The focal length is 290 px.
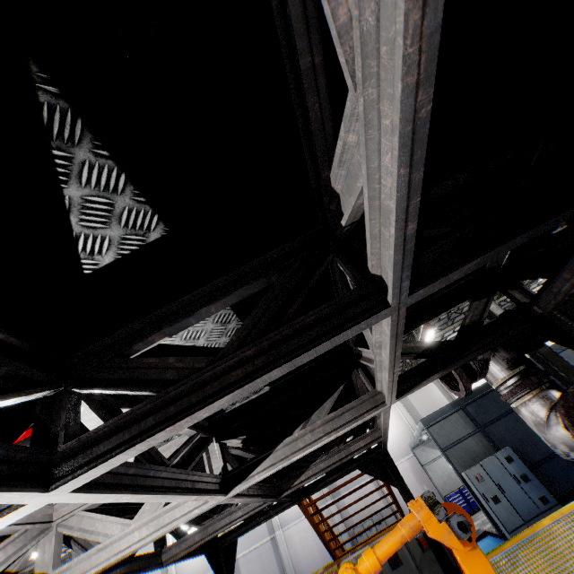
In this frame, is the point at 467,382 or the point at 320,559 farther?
the point at 320,559

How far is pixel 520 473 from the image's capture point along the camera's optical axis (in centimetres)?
1090

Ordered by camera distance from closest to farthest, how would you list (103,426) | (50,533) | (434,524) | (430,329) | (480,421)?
(103,426)
(434,524)
(50,533)
(480,421)
(430,329)

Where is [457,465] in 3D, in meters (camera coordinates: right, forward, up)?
(7.16, 12.02, -7.50)

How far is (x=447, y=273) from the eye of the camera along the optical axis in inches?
59.0

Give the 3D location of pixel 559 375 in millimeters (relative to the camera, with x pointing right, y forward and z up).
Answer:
(7780, 8203, -2525)

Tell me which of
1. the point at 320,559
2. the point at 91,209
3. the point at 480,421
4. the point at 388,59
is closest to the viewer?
the point at 388,59

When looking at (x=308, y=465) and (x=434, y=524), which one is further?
(x=308, y=465)

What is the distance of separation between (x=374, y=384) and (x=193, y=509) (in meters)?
2.30

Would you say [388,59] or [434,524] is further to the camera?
[434,524]

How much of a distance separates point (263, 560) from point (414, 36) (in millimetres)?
26618

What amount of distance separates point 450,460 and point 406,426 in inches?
397

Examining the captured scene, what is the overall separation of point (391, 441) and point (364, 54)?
24962 mm

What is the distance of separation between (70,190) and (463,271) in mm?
1946

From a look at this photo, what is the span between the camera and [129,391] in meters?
1.62

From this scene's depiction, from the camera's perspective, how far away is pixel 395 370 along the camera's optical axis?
2.29m

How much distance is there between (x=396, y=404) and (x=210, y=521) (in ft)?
68.9

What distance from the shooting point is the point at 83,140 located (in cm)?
117

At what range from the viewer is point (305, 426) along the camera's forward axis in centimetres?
316

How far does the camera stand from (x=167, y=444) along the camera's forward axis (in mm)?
3400

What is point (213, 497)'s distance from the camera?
108 inches

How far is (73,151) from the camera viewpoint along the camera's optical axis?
1176 mm

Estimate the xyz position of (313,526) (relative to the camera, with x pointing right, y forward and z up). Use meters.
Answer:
(0.66, 7.16, -5.98)
